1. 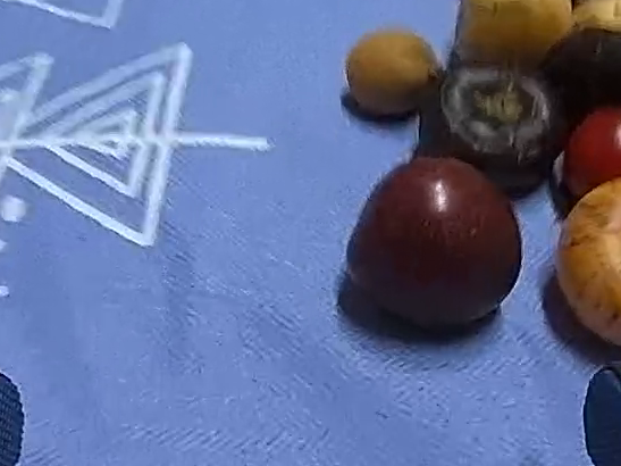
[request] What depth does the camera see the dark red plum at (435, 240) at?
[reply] 0.147m
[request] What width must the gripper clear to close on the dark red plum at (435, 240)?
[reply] 0.039m
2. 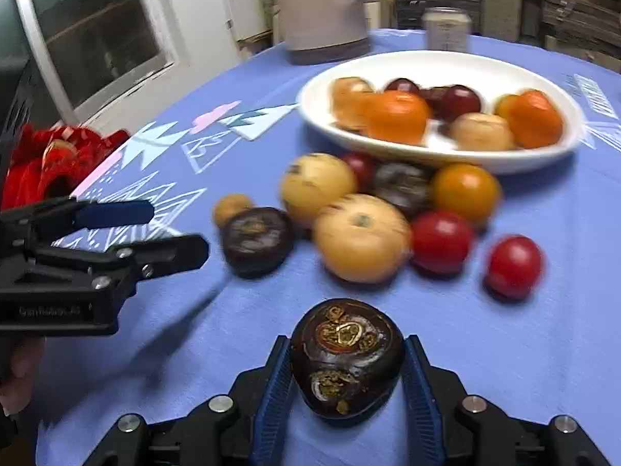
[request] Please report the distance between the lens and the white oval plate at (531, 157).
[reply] 0.157m
